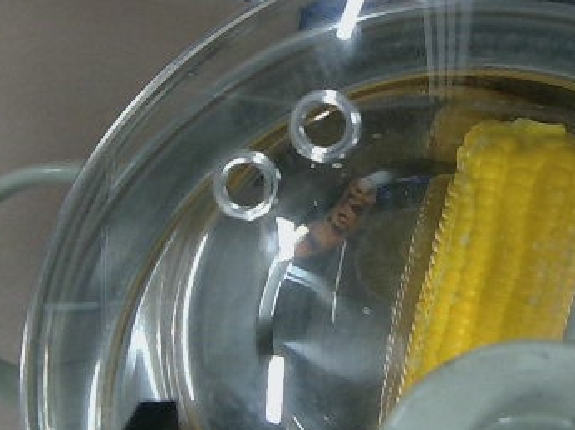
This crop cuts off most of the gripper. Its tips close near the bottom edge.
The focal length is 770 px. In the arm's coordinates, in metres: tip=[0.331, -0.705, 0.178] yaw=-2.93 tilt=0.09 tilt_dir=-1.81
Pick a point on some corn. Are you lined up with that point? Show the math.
Corn: pixel (520, 208)
Spot straight below the gripper: (402, 384)
Error right in the picture ≈ 0.044 m
Error up in the picture ≈ 0.033 m
Picture right, in the arm's axes = (cos(yaw), sin(yaw)) = (cos(-2.93), sin(-2.93)) = (-0.978, -0.210)
Picture up, in the arm's axes = (-sin(yaw), cos(yaw)) = (0.210, -0.978)
Move = error right × picture right + error up × picture up = 0.044 × (-0.978, -0.210) + 0.033 × (0.210, -0.978) = (-0.036, -0.042) m
Goal = tip + move = (0.331, -0.705) + (-0.036, -0.042) = (0.295, -0.747) m
Length of the move = √((-0.036)² + (-0.042)²) = 0.055 m
Lined up (within 0.02 m)? 0.055 ≥ 0.02, so no
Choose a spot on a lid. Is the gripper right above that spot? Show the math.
Lid: pixel (243, 239)
Spot straight below the gripper: (402, 384)
Error right in the picture ≈ -0.048 m
Error up in the picture ≈ 0.018 m
Picture right, in the arm's axes = (cos(yaw), sin(yaw)) = (cos(-2.93), sin(-2.93)) = (-0.978, -0.210)
Picture up, in the arm's axes = (-sin(yaw), cos(yaw)) = (0.210, -0.978)
Move = error right × picture right + error up × picture up = -0.048 × (-0.978, -0.210) + 0.018 × (0.210, -0.978) = (0.051, -0.008) m
Goal = tip + move = (0.331, -0.705) + (0.051, -0.008) = (0.382, -0.713) m
Length of the move = √(0.051² + (-0.008)²) = 0.052 m
Lined up (within 0.02 m)? 0.052 ≥ 0.02, so no
